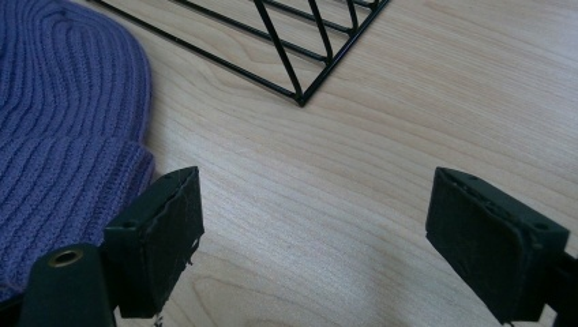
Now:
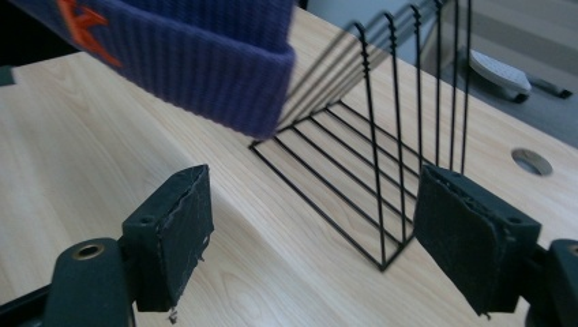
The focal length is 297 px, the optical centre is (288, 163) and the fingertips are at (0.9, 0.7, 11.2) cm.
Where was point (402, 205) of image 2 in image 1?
[314, 8]
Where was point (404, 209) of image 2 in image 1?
[318, 13]
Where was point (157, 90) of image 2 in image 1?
out of view
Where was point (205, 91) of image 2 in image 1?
out of view
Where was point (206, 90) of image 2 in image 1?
out of view
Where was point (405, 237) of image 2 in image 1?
[332, 55]
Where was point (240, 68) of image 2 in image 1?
out of view
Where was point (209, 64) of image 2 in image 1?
out of view
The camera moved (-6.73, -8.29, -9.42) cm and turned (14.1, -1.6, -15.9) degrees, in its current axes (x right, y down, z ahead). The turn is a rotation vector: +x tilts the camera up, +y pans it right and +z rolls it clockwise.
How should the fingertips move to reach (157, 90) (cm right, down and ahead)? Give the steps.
Same point in image 1: out of view, so can't triangulate
Estimated depth ~ 18.2 cm
Right of the camera = (x - centre x) * depth / focal length = (157 - 288) * 18.2 / 297 = -8.0 cm
Down from the camera = (y - centre y) * depth / focal length = (90 - 163) * 18.2 / 297 = -4.5 cm
Offset = (right, down, depth) - fingertips = (-8.0, -4.5, 18.2) - (0.9, 0.7, 11.2) = (-8.9, -5.2, 7.0) cm
If I closed now, would that point be between the fingertips? no
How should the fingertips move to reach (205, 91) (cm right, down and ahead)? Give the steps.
Same point in image 1: out of view, so can't triangulate
Estimated depth ~ 17.5 cm
Right of the camera = (x - centre x) * depth / focal length = (205 - 288) * 17.5 / 297 = -4.9 cm
Down from the camera = (y - centre y) * depth / focal length = (91 - 163) * 17.5 / 297 = -4.2 cm
Offset = (right, down, depth) - fingertips = (-4.9, -4.2, 17.5) - (0.9, 0.7, 11.2) = (-5.8, -4.9, 6.3) cm
If I closed now, would that point be between the fingertips? no
